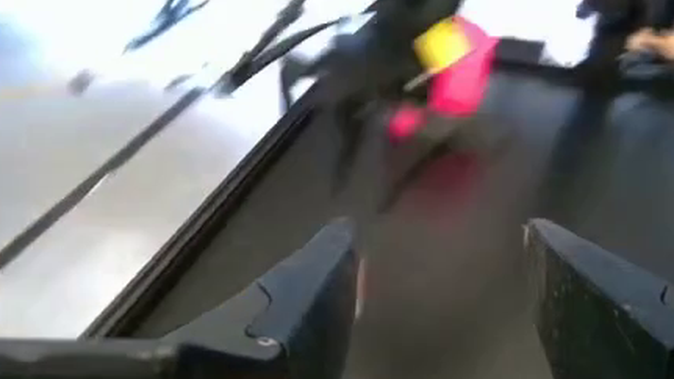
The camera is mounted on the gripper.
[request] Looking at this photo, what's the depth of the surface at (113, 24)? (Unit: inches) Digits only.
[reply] 118.1
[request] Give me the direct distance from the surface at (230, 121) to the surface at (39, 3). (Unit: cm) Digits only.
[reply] 197.3
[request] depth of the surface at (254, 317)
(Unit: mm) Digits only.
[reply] 66
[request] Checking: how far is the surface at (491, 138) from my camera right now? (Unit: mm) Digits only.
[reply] 601
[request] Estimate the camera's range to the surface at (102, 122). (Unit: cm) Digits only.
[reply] 226.3
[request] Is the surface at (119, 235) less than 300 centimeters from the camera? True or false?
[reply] true
